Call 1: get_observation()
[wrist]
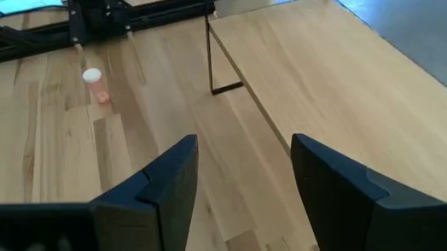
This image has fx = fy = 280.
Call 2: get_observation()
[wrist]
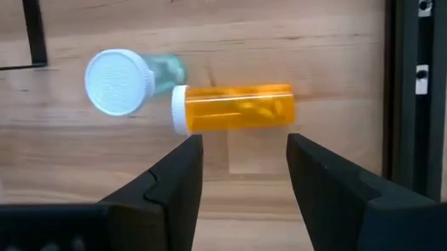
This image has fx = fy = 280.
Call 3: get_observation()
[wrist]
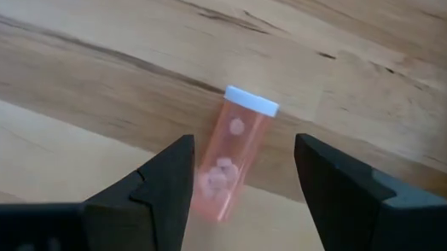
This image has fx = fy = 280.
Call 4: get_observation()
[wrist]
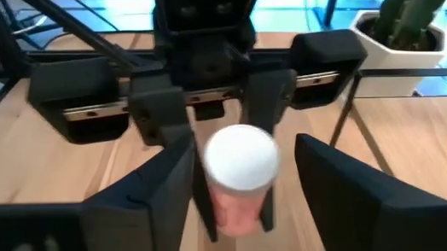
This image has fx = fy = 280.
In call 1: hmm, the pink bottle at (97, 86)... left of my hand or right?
left
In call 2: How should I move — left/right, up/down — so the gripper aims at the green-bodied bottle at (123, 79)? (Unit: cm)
4.9cm to the left / 2.5cm up
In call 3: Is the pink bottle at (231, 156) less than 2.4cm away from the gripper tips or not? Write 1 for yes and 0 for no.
0
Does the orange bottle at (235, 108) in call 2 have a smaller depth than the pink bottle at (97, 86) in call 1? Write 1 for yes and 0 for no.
1
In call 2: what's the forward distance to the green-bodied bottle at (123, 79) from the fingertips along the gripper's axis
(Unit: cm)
about 0.6cm
